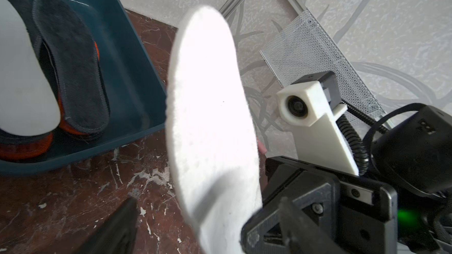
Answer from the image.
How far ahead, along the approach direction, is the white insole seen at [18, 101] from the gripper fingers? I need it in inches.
4.5 inches
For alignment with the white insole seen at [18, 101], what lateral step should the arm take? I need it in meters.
0.216 meters left
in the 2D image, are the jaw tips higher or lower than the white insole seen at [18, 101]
lower
